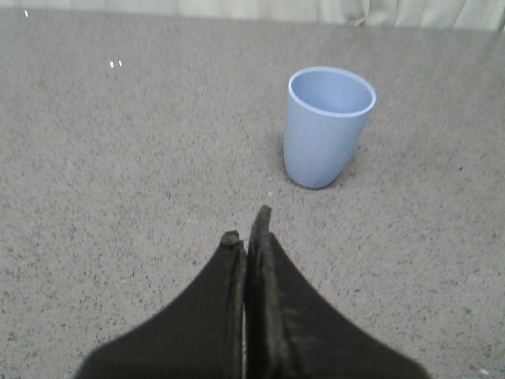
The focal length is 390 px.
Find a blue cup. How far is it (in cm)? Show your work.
Position in the image: (330, 104)
Opposite edges: (292, 179), (342, 69)
Size in pixels = sqrt((342 - 292)**2 + (179 - 69)**2) = 121 px
True size ~ 11.8 cm
Depth = focal length * true size / size in pixels = 390 * 11.8 / 121 = 38.0 cm
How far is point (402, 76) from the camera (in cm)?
59.3
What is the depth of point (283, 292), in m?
0.084
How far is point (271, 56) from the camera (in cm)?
60.3
